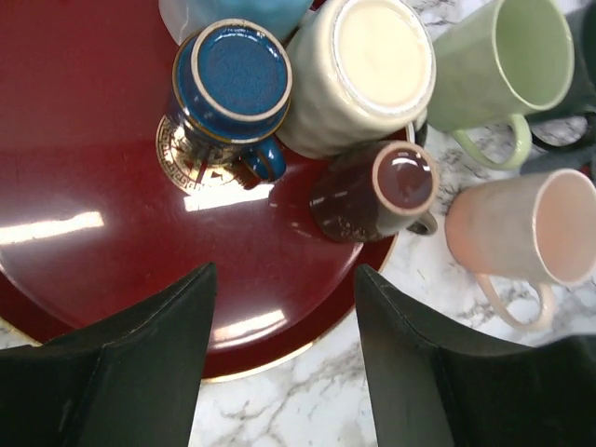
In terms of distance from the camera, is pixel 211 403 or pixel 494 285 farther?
pixel 494 285

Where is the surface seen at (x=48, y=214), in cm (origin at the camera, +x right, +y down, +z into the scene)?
(-14.7, -0.8, 21.0)

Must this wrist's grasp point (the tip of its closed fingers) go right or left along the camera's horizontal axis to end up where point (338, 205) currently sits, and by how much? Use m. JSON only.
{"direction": "right", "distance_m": 0.031}

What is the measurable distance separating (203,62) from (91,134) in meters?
0.099

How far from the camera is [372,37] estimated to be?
202 mm

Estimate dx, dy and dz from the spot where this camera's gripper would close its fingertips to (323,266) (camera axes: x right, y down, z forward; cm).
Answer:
(2.4, 1.1, 13.2)

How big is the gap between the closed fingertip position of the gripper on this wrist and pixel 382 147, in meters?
0.097

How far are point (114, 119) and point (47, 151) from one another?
4.2 cm

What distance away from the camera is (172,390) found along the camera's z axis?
10.1 centimetres

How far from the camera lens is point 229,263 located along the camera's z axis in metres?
0.252

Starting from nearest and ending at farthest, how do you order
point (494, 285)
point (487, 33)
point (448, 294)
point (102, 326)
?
point (102, 326) → point (487, 33) → point (448, 294) → point (494, 285)

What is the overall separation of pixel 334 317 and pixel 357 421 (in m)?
0.102

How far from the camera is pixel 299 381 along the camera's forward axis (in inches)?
10.88

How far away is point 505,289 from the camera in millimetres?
369

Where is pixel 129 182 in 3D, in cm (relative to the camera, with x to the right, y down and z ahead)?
(-10.7, -2.9, 22.8)

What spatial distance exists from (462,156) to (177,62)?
275 millimetres

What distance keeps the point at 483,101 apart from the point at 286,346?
0.749ft

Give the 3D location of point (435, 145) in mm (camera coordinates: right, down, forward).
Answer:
(124, -75, 333)

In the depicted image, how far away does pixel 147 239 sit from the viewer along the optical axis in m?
0.232

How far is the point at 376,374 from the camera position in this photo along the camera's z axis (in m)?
0.111

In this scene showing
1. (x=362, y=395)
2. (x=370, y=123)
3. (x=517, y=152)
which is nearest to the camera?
(x=370, y=123)

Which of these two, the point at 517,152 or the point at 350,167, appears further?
the point at 517,152

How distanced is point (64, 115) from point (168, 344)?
185 mm

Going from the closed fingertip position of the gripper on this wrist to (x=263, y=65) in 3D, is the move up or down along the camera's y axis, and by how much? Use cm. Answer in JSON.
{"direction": "up", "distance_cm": 9.9}

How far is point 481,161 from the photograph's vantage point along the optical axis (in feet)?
0.974

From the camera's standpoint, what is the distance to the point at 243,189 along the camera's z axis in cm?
25.7

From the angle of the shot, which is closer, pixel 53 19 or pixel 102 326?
pixel 102 326
